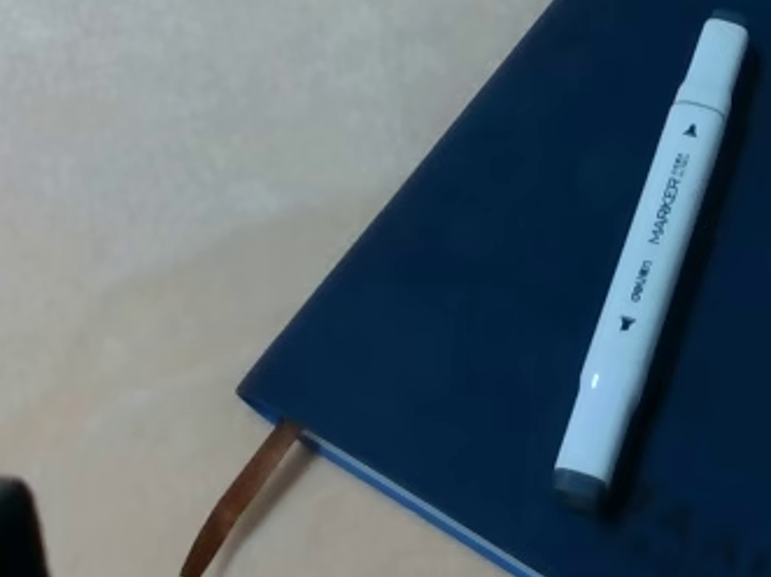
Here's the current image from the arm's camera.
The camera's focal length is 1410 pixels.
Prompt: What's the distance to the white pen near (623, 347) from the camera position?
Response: 0.348 meters

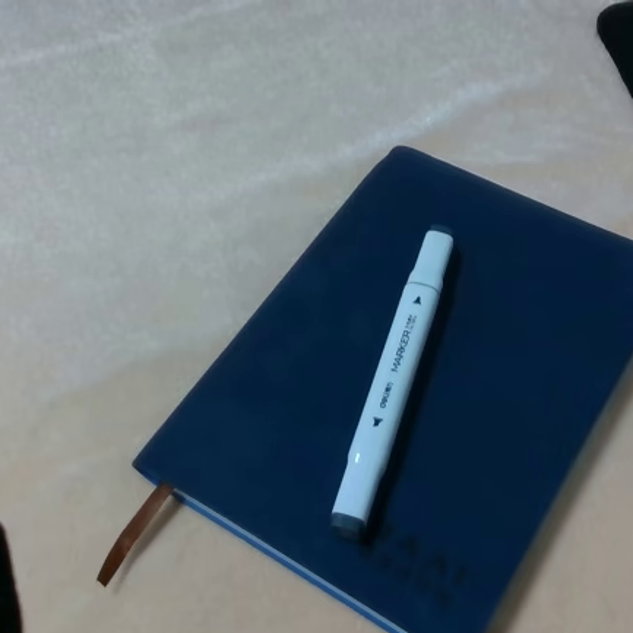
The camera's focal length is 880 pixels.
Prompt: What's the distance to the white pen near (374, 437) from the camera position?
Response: 0.348 meters

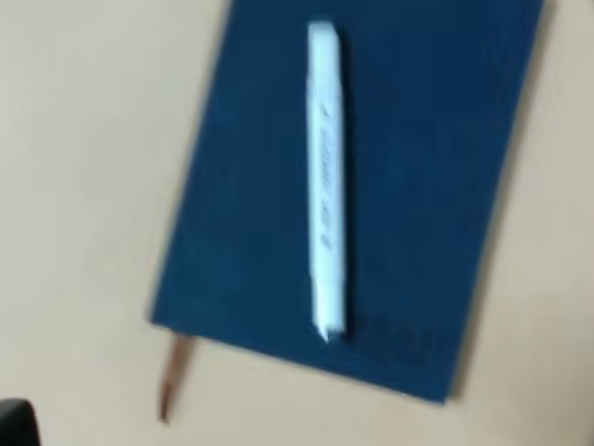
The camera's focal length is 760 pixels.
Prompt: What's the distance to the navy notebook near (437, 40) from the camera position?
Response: 0.364 meters

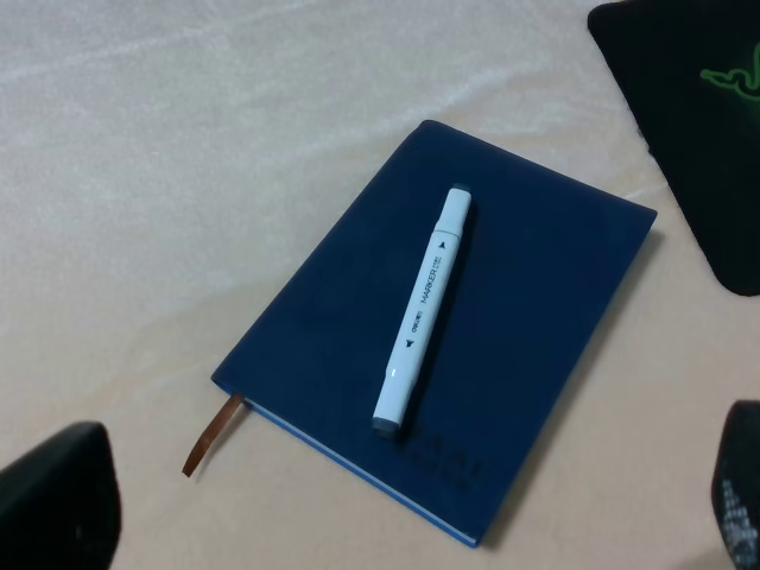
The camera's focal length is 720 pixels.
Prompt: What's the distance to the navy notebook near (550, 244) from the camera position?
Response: 0.397 meters

